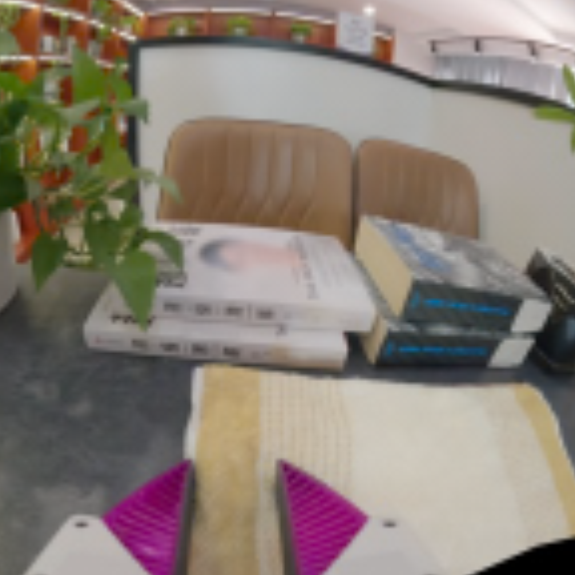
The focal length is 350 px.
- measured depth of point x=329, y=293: 29.1 centimeters
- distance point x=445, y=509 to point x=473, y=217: 93.7 centimeters
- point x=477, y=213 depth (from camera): 90.8 centimeters
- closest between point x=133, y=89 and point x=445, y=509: point x=445, y=509
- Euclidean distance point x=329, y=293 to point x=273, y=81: 112.1 centimeters
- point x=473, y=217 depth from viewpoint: 91.2 centimeters
